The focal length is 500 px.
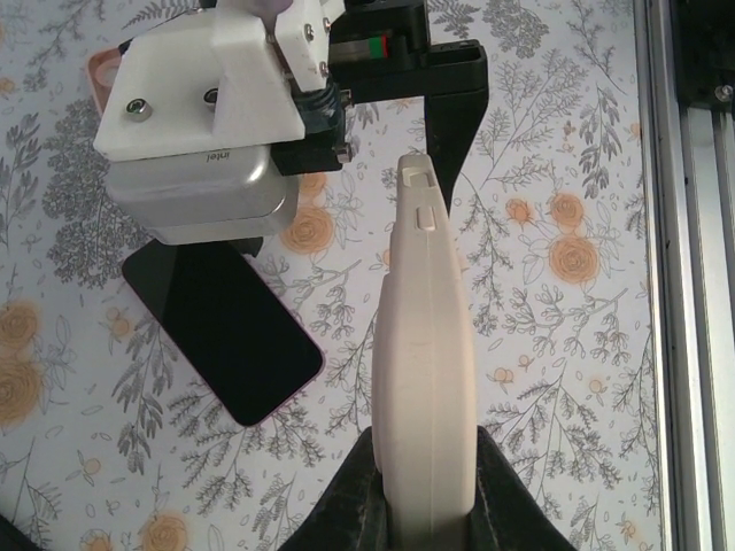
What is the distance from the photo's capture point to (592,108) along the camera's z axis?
0.405 metres

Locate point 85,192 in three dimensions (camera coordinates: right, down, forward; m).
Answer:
(-0.203, -0.061, 0.380)

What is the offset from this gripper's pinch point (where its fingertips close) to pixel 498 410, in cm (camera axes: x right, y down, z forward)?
(8.0, 5.9, 24.3)

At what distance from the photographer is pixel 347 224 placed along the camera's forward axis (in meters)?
0.375

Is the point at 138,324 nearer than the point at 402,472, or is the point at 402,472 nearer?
the point at 402,472

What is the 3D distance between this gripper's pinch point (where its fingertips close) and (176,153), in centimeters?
8.9

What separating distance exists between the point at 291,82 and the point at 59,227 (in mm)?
318

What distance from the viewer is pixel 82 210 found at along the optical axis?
1.234ft

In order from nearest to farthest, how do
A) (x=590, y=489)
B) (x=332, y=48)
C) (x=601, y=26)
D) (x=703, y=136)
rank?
1. (x=332, y=48)
2. (x=590, y=489)
3. (x=703, y=136)
4. (x=601, y=26)

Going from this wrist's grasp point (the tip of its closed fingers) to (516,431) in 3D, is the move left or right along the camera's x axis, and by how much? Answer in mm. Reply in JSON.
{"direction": "right", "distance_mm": 92}

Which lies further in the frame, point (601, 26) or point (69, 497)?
point (601, 26)

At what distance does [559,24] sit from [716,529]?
0.420 metres

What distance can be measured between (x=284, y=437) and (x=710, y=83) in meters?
0.451

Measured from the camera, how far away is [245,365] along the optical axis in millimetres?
338

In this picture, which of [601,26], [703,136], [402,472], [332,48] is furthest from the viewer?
[601,26]

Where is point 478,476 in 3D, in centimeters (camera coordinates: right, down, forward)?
(1.6, 2.8, 6.8)

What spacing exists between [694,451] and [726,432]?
0.029m

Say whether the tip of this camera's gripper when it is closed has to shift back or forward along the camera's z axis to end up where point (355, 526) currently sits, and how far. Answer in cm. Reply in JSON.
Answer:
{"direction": "back", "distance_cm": 3.6}

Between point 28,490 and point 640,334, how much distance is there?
0.422 metres

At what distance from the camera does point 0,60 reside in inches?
16.13

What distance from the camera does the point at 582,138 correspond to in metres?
0.397

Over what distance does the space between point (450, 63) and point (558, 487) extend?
11.30 inches

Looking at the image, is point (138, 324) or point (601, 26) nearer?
point (138, 324)

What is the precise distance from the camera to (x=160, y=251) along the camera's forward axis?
35.7cm

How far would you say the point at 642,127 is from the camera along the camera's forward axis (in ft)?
1.314

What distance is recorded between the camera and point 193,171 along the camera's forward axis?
0.395ft

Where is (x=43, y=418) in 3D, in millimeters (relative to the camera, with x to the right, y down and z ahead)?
(-206, 91, 337)
